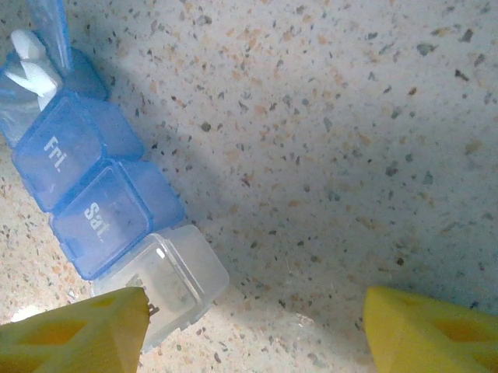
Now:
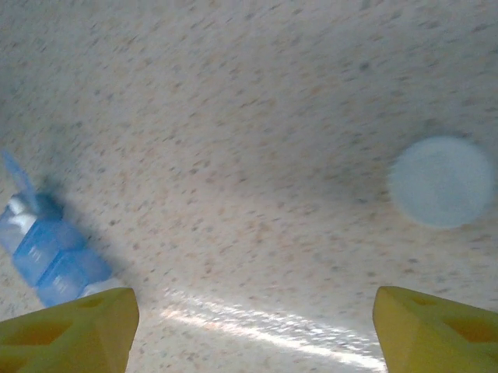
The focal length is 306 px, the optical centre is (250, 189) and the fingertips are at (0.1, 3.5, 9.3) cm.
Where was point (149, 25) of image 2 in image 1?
out of view
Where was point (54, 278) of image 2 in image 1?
[88, 206]
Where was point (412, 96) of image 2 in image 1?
out of view
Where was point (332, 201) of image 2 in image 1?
out of view
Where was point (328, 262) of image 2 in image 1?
out of view
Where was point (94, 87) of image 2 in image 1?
out of view
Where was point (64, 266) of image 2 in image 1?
[108, 186]
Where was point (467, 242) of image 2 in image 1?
out of view
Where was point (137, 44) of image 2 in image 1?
out of view
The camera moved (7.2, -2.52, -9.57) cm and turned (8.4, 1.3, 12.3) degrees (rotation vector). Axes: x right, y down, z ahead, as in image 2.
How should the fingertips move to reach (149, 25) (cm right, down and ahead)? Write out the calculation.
In image 1: out of view, so can't triangulate
Depth ≈ 19.5 cm
Right of the camera ≈ -6.5 cm
Down from the camera ≈ -10.6 cm
From the fingertips = (right, down, depth) − fingertips = (-6.5, -10.6, 19.5) − (0.1, 3.5, 9.3) = (-6.6, -14.1, 10.2) cm
Would the fingertips close on that exact spot? no
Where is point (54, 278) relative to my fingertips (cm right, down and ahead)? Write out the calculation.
In image 1: (88, 206)
Lens distortion: small
Without the rotation = (88, 206) rotated by (-8.4, -1.3, -12.3) degrees = (87, 289)
Disparity in x = 87 − 54 = 33 px
Pixels from centre = 87 − 250 = -163 px
Depth = (focal length × move right − pixels from centre × move ahead) ÷ disparity = (306 × 7.2 − (-163) × (-9.57)) ÷ 33 = (2203.2 − 1559.91) ÷ 33 = 643.29 ÷ 33 = 19.5 cm
Right of the camera ≈ -12.7 cm
Down from the camera ≈ 5.7 cm
From the fingertips = (right, down, depth) − fingertips = (-12.7, 5.7, 19.5) − (0.1, 3.5, 9.3) = (-12.8, 2.2, 10.2) cm
Would the fingertips close on that exact spot? no
